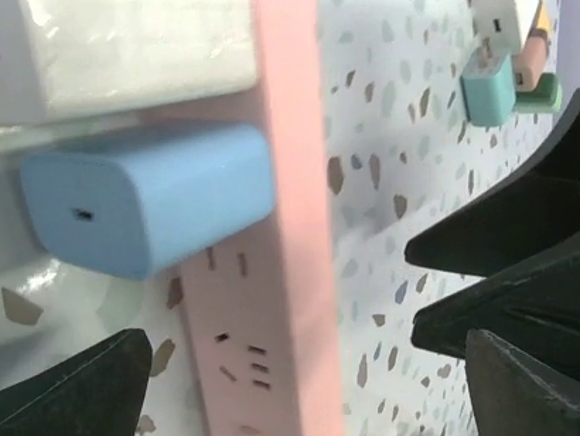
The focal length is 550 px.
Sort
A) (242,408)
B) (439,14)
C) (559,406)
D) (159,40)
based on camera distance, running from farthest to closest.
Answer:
(439,14), (242,408), (159,40), (559,406)

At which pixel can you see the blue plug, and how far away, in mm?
[143, 196], 111 mm

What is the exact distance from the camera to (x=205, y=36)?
0.120 metres

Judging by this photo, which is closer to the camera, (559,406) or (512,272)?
(559,406)

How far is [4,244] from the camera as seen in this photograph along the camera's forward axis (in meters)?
0.146

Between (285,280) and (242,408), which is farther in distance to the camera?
(242,408)

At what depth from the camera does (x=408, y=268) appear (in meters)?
0.350

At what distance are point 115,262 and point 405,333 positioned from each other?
26.9 cm

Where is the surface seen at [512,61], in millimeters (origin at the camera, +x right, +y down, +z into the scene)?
(167, -117, 406)

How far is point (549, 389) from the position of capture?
0.095 meters

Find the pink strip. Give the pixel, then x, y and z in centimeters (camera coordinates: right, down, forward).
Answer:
(285,330), at (-0.1, 3.3, 16.0)

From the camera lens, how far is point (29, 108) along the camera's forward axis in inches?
3.87

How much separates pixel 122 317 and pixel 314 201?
7.2cm

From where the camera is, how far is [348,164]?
0.278 metres

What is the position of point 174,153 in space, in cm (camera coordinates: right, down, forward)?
(-2.4, -1.4, 12.1)

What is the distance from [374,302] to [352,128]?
0.102 m

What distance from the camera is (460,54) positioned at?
384 millimetres

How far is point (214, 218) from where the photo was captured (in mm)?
127

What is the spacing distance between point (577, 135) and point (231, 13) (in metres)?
0.197
